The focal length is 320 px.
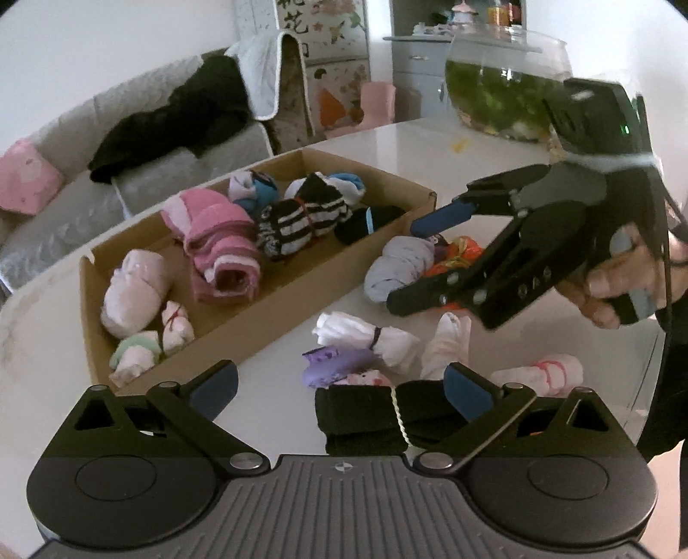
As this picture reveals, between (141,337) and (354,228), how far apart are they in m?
0.198

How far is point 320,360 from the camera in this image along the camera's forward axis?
19.2cm

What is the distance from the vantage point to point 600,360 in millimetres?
188

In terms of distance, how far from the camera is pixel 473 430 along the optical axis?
0.070 m

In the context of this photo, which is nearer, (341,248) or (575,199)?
(575,199)

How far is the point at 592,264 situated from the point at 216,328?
22.6 cm

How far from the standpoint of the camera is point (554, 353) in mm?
201

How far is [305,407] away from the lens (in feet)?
0.637

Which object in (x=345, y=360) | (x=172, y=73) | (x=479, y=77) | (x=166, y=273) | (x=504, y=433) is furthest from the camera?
(x=172, y=73)

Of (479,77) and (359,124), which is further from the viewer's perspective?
(359,124)

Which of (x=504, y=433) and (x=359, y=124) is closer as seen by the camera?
(x=504, y=433)

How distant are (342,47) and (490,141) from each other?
1108 millimetres

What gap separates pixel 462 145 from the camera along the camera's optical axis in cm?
52.3

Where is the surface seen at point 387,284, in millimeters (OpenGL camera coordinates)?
(31, 7, -227)

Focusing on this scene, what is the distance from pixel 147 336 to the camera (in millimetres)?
208

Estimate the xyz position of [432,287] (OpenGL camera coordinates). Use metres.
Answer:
(0.048, 0.004, -0.171)

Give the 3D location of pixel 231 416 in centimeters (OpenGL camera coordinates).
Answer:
(-7.4, -8.0, -19.2)

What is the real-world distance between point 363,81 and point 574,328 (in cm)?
158.9

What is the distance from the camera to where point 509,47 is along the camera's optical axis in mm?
429

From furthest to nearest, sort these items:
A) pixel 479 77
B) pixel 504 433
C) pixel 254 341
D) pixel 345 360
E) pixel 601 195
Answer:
pixel 479 77 → pixel 254 341 → pixel 345 360 → pixel 601 195 → pixel 504 433

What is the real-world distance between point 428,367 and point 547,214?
111 mm

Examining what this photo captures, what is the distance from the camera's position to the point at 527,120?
1.648 ft

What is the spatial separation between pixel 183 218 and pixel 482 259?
25.3 centimetres
